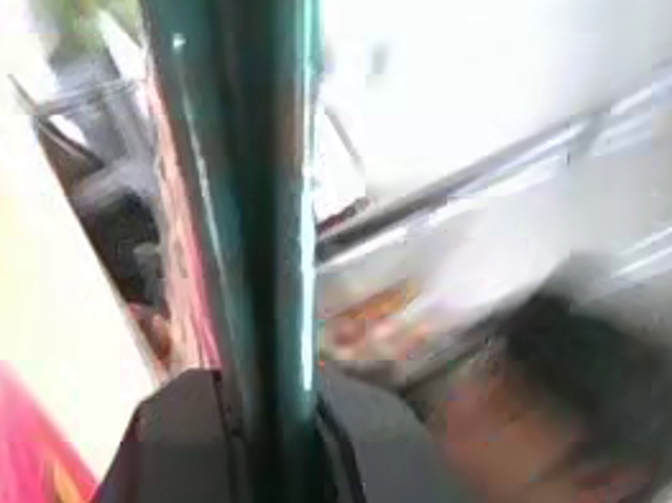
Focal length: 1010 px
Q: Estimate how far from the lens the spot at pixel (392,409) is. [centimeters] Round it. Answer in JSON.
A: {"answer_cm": 8}
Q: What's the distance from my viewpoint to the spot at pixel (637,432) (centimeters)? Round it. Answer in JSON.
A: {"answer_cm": 93}
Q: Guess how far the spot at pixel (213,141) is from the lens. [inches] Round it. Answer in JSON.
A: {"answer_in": 3}
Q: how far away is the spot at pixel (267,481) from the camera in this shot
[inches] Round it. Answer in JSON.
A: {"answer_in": 3}
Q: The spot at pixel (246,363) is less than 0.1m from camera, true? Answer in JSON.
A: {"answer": true}
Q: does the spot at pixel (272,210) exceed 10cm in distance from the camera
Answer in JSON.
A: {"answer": false}
